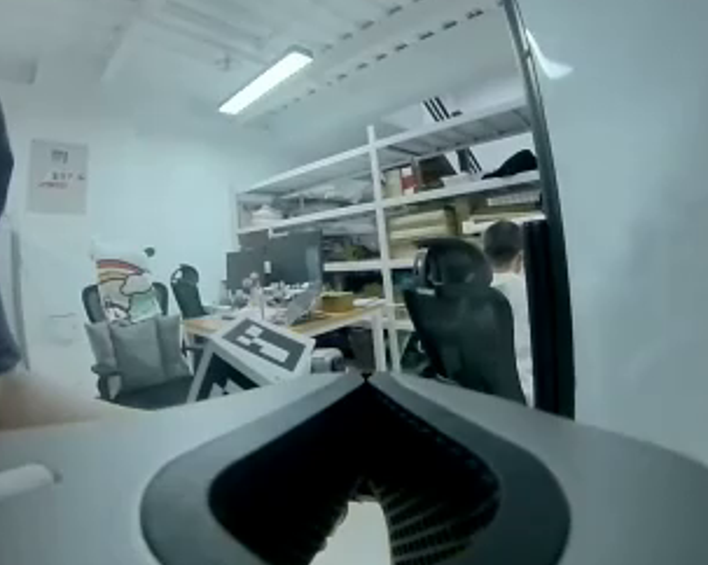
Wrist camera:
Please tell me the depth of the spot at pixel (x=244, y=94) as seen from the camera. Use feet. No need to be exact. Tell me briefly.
8ft from the camera.
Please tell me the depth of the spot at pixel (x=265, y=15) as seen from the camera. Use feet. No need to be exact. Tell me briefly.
7ft from the camera.
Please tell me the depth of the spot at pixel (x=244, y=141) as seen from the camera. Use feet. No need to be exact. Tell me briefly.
12ft from the camera.
